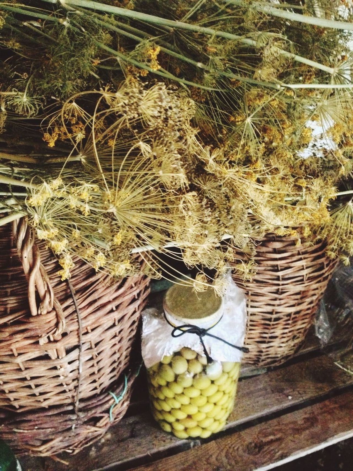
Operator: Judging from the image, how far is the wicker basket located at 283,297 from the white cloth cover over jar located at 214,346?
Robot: 14.0 centimetres
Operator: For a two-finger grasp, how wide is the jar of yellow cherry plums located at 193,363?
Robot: 14.1 centimetres
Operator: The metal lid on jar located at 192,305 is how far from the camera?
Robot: 86.1 centimetres
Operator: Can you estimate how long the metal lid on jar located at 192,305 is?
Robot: 9.0 centimetres
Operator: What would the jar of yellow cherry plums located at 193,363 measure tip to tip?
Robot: 21.7 centimetres
